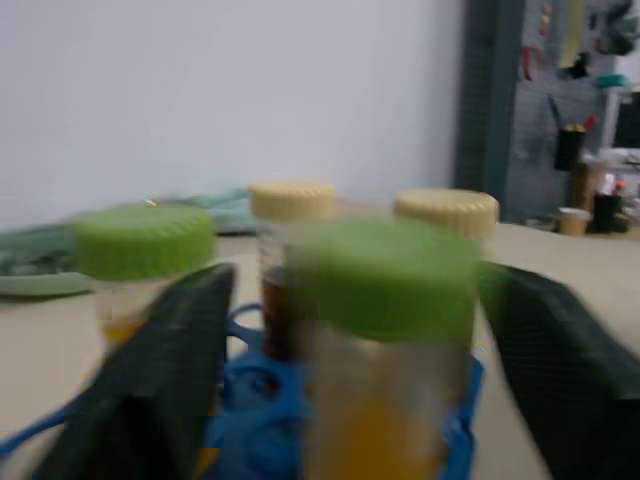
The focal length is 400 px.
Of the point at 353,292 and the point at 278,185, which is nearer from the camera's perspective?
the point at 353,292

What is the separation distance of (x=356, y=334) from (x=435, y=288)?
0.062 ft

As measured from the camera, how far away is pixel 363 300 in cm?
7.9

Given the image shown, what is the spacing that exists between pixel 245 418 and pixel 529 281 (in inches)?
4.29

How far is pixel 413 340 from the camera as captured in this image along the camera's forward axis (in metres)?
0.080

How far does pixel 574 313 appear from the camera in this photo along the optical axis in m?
0.071

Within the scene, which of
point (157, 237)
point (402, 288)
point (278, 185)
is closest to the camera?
point (402, 288)

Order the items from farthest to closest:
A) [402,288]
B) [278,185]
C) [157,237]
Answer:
[278,185] > [157,237] > [402,288]

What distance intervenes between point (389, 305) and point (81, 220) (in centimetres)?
8.8

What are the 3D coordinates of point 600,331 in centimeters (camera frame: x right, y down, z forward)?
(4.8, 1.6, 6.6)

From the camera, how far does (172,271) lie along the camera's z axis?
10.9 centimetres

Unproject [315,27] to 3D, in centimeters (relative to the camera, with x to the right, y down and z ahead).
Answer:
(-1.1, -43.1, 78.9)

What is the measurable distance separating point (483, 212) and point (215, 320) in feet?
0.302

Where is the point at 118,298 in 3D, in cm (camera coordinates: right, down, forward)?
(-5.7, 1.6, 10.9)

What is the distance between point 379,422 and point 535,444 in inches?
1.23

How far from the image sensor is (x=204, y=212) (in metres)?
0.121

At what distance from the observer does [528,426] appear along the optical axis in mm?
79

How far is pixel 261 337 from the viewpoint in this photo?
0.626 ft

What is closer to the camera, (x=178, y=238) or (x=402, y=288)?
(x=402, y=288)

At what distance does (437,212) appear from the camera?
129 millimetres

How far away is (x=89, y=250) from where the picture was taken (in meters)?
0.104

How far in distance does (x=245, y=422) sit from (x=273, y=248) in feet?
0.233
